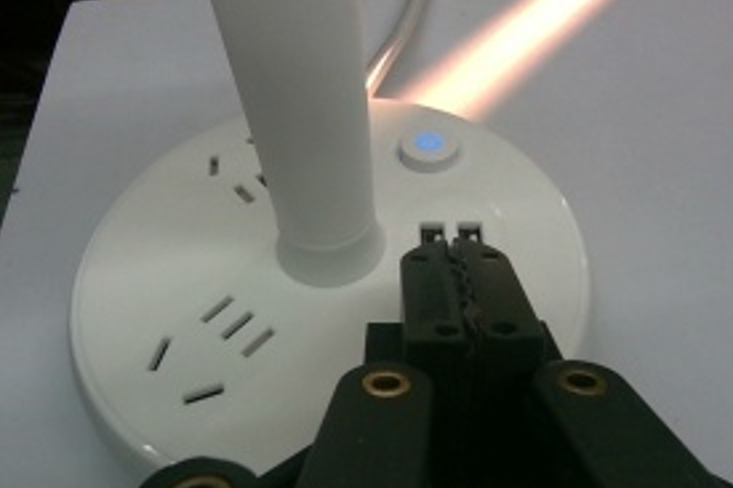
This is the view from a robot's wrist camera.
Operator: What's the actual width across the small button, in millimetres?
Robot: 15
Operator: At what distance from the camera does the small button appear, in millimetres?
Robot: 151
